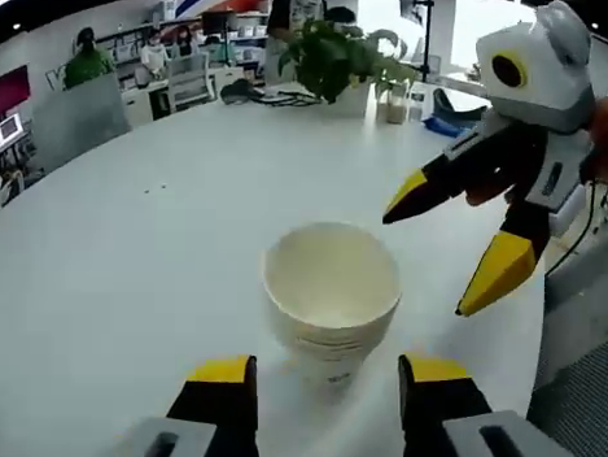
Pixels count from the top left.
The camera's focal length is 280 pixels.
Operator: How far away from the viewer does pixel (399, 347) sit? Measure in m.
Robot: 0.213
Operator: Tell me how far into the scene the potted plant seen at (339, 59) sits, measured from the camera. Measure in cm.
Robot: 59.0
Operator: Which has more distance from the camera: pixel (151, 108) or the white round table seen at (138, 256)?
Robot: pixel (151, 108)
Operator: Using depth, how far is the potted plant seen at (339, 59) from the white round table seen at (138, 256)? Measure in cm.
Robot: 61.6
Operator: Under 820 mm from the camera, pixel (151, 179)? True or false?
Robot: True.
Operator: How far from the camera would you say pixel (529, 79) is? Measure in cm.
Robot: 10.3
